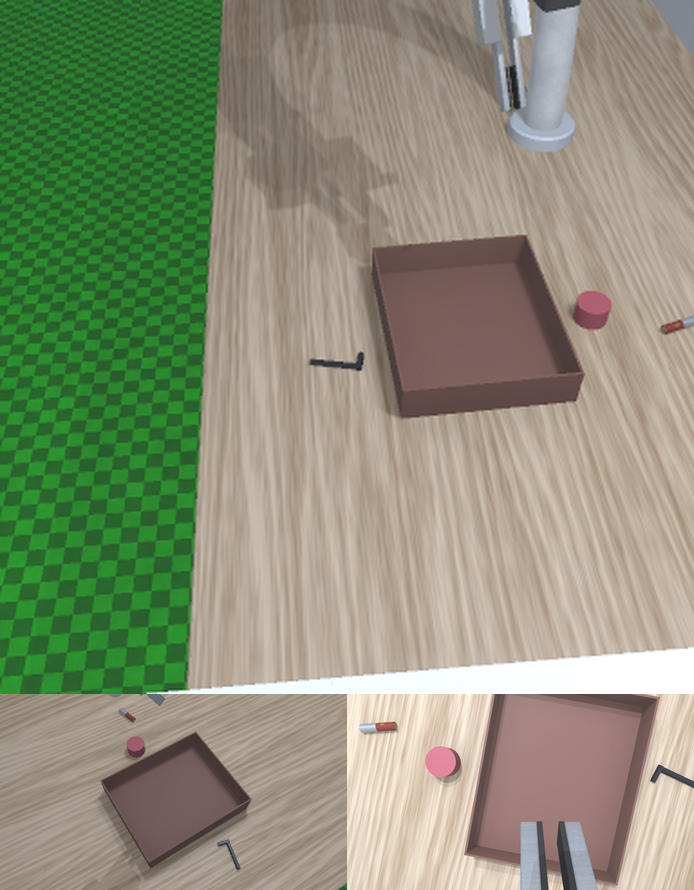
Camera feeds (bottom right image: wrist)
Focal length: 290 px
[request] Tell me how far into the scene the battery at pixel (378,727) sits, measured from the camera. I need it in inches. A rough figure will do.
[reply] Approx. 14 inches.
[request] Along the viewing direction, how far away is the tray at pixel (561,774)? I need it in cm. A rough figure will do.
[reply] Approx. 36 centimetres.
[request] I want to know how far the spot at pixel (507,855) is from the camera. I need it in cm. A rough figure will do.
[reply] Approx. 35 centimetres.
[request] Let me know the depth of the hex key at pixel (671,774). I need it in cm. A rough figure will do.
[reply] Approx. 35 centimetres.
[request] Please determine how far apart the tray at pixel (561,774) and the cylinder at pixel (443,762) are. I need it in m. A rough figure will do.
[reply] Approx. 0.14 metres.
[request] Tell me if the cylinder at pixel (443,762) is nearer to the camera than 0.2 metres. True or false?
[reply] False.
